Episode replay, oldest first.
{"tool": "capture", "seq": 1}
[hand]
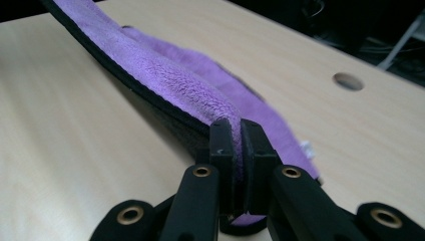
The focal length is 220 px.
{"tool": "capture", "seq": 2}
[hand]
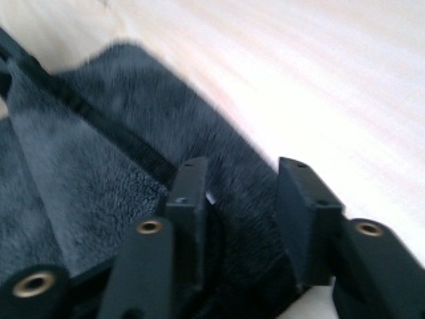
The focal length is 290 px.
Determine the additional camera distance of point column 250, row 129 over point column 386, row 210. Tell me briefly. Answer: Just about 1.6 inches.
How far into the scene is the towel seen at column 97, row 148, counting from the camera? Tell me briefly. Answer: That's 6.5 inches.
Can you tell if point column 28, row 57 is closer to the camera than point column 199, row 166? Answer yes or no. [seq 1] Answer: no
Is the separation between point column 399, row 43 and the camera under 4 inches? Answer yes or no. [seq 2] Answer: no
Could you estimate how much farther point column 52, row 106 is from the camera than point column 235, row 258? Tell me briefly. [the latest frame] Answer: 2.9 inches farther.
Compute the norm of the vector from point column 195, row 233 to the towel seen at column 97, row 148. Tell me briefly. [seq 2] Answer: I get 4.5 inches.
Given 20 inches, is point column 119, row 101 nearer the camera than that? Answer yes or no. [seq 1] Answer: yes
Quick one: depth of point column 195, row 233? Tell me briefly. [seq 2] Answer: 2.9 inches.
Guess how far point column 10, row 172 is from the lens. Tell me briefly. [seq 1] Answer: Approximately 9.0 inches.
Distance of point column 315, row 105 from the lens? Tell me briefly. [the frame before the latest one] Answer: Close to 12.8 inches.
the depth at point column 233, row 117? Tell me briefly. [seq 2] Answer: Roughly 7.6 inches from the viewpoint.
